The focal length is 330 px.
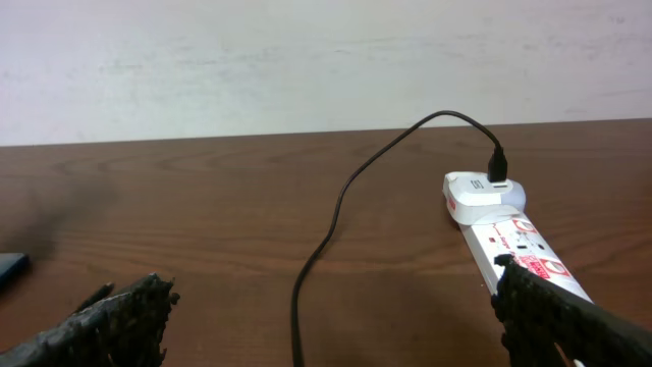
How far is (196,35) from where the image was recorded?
54.4 cm

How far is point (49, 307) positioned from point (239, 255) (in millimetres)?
183

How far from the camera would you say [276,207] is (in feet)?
1.39

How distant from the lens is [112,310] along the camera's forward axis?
0.07m

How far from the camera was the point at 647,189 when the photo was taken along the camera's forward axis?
0.39 metres

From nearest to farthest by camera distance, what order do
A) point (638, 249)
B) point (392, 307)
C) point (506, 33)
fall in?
point (392, 307) → point (638, 249) → point (506, 33)

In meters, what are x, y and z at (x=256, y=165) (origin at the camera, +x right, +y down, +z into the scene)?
(-0.106, -0.026, 0.526)

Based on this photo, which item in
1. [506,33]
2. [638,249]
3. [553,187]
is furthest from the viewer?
[506,33]

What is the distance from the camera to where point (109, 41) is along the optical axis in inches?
22.01

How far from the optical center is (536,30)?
50.6 cm

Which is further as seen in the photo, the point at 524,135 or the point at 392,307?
the point at 524,135

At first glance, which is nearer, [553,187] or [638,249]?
[638,249]

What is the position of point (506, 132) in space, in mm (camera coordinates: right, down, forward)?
(312, -84, 557)

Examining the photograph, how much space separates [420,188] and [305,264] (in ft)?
0.63

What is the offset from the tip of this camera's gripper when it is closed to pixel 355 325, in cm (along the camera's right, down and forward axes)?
(2.6, 8.3, 17.6)

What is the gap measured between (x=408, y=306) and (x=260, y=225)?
0.633 feet

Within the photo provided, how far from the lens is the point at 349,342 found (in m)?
0.26

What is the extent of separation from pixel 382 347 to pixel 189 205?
1.018 ft

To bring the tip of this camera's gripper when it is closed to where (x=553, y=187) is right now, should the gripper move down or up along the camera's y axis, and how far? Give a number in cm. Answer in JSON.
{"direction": "up", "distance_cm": 2.8}

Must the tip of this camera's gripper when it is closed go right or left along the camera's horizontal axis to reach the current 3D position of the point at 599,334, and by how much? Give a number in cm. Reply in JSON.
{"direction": "right", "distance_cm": 5.3}

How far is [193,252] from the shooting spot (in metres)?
0.36

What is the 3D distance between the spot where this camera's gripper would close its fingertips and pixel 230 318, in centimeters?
22.4

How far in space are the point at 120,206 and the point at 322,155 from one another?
30.3cm

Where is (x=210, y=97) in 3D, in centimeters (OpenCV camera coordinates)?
(-20.4, -15.3, 59.8)

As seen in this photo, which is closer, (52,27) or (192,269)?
(192,269)

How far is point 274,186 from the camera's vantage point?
469mm

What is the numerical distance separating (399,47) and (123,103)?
1.673 ft
